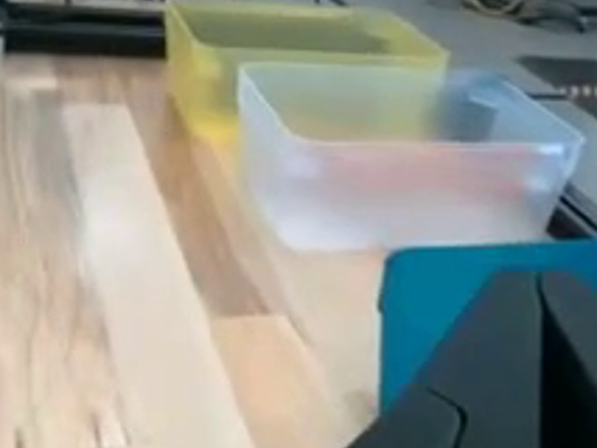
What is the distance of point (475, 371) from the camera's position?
75 mm

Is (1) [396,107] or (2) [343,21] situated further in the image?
(2) [343,21]

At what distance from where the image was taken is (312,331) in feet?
1.43

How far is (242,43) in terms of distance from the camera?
0.71 metres

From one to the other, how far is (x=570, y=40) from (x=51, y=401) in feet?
14.72

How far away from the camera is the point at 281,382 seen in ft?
1.31

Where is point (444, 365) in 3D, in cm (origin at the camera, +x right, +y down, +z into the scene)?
(1.3, 1.2, 7.7)

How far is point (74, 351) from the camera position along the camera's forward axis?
0.40 metres

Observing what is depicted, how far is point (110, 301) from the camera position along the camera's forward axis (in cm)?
43.6

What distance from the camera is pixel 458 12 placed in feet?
15.13

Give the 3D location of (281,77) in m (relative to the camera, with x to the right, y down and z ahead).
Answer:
(-0.009, -0.091, 0.561)

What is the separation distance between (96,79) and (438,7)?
411.8cm

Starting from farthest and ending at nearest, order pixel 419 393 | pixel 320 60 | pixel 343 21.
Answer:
pixel 343 21, pixel 320 60, pixel 419 393

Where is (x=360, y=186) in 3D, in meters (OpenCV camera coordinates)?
(0.034, -0.020, 0.478)

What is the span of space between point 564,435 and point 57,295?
1.238ft

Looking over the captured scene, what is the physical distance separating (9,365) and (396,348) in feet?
0.51

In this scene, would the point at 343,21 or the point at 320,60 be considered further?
the point at 343,21

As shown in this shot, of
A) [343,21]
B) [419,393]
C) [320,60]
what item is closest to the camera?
[419,393]

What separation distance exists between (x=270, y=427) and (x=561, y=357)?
0.989ft

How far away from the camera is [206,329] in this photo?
427mm

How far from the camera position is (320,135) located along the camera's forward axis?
58.5cm
